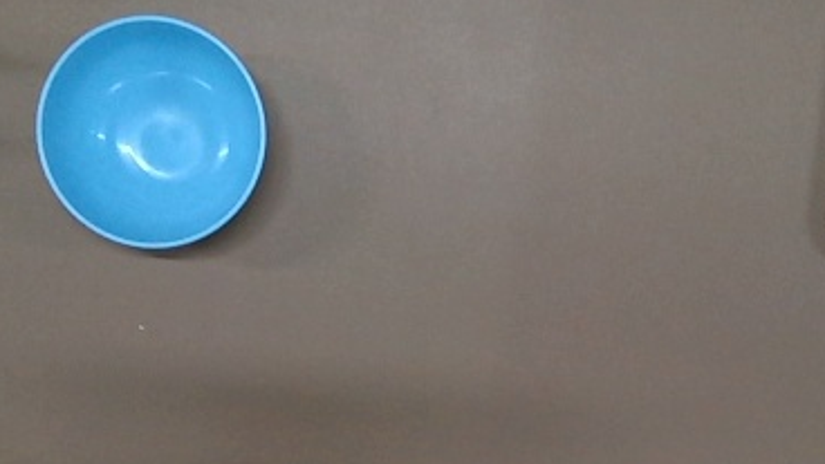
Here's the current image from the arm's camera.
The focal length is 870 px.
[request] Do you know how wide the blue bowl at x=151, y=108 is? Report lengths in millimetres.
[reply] 134 millimetres
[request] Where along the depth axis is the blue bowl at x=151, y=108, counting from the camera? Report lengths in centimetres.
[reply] 54.1 centimetres
